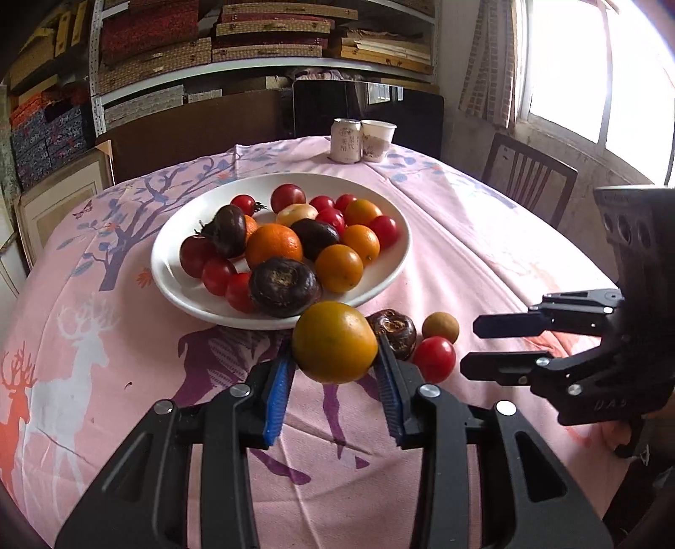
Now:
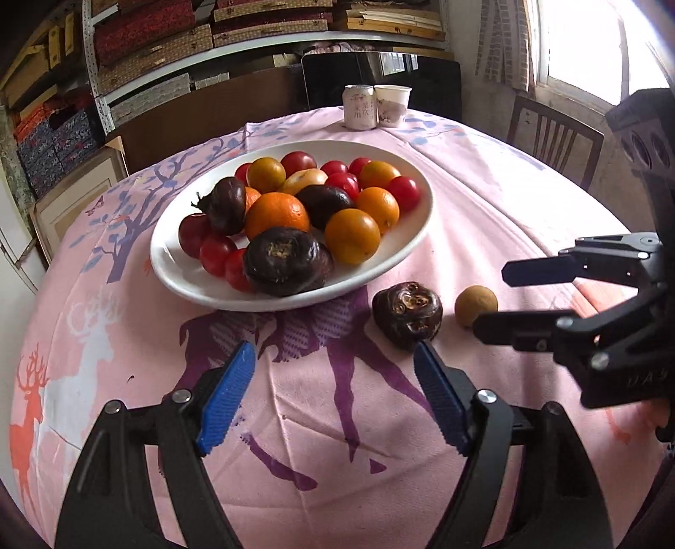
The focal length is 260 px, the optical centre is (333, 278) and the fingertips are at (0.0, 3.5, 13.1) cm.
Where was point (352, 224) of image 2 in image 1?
[341, 258]
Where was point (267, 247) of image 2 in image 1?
[270, 275]
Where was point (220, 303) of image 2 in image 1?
[221, 319]
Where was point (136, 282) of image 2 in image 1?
[130, 293]
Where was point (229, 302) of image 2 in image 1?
[228, 319]
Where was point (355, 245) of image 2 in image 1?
[342, 277]
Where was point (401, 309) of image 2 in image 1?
[383, 332]
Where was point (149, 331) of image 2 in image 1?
[145, 341]
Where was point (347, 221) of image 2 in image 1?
[336, 256]
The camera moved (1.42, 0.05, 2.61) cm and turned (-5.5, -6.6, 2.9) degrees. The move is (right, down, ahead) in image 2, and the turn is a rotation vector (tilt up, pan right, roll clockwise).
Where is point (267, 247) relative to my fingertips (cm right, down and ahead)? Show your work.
In image 1: (270, 275)
Lens distortion: small
Corrected for the turn = (270, 275) rotated by (5.5, 6.6, -2.9) degrees = (300, 253)
Shift in x = 300 - 267 = 33 px
Pixels from centre = 300 - 333 = -33 px
Depth = (focal length · move right - pixels from centre · move ahead) / shift = (260 · 1.42 - (-33) · 2.61) / 33 = (369.2 - (-86.13)) / 33 = 455.33 / 33 = 13.8 cm
Right of the camera = (x - centre x) · depth / focal length = (267 - 333) · 13.8 / 260 = -3.5 cm
Down from the camera = (y - centre y) · depth / focal length = (247 - 278) · 13.8 / 260 = -1.6 cm
Offset = (right, down, depth) - fingertips = (-3.5, -1.6, 13.8) - (0.0, 3.5, 13.1) = (-3.5, -5.1, 0.7) cm
Is that point where the fingertips would close? no
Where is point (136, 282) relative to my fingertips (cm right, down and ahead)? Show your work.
In image 1: (130, 293)
Lens distortion: significant, but it mostly cancels in the depth
Corrected for the turn = (130, 293) rotated by (5.5, 6.6, -2.9) degrees = (175, 277)
Shift in x = 175 - 136 = 39 px
Pixels from centre = 175 - 333 = -158 px
Depth = (focal length · move right - pixels from centre · move ahead) / shift = (260 · 1.42 - (-158) · 2.61) / 39 = (369.2 - (-412.38)) / 39 = 781.58 / 39 = 20.0 cm
Right of the camera ≈ -19.2 cm
Down from the camera ≈ 0.4 cm
Offset = (right, down, depth) - fingertips = (-19.2, 0.4, 20.0) - (0.0, 3.5, 13.1) = (-19.2, -3.1, 6.9) cm
Is that point where the fingertips would close? no
